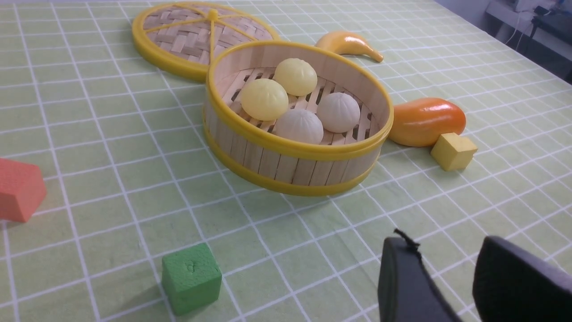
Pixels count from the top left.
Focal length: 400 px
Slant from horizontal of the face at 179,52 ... 10 deg
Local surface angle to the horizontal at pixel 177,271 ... 1 deg
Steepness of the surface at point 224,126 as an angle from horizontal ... 86 deg
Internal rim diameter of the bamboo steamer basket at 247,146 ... 8.4 inches
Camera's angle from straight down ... 50 deg
